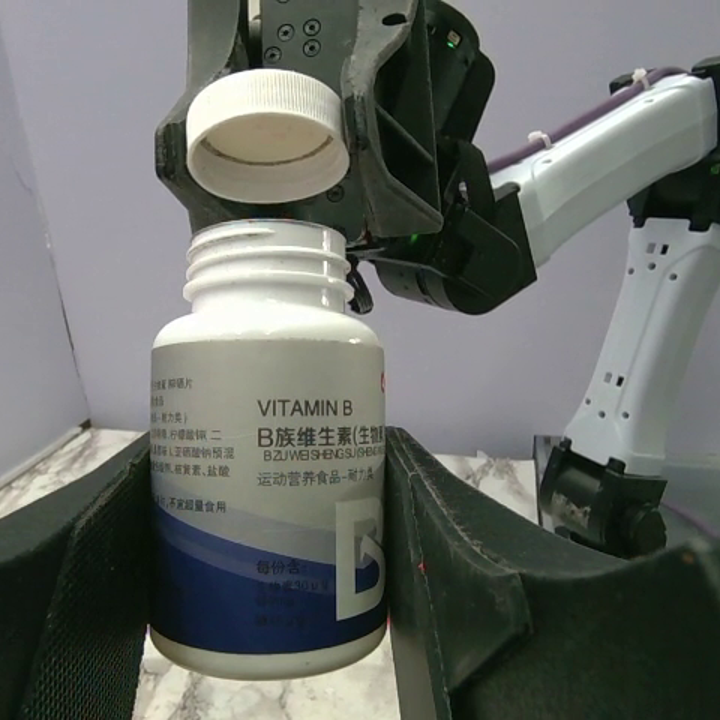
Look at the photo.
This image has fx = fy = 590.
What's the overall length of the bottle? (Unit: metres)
About 0.083 meters.

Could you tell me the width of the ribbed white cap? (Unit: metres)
My estimate is 0.033 meters.

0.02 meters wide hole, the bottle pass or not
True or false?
False

